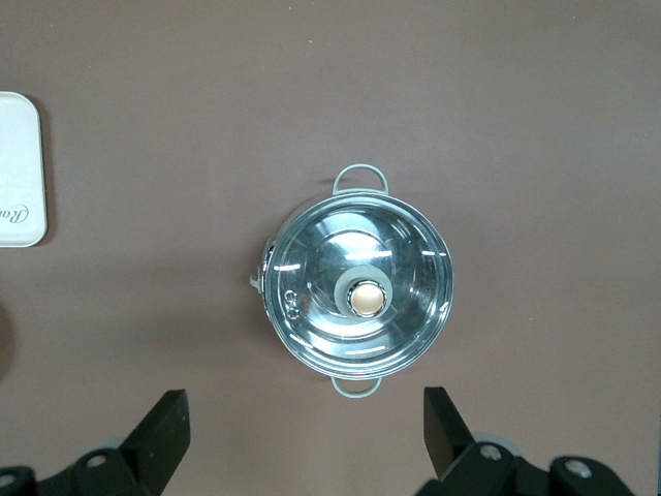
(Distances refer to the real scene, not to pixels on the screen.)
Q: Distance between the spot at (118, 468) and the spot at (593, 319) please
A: About 76.3 centimeters
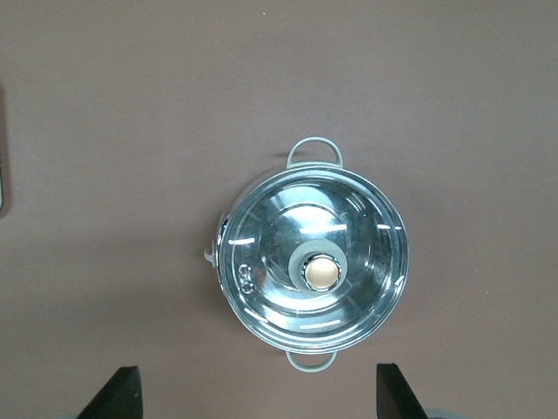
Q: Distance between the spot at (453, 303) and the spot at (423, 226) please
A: About 14.2 centimeters
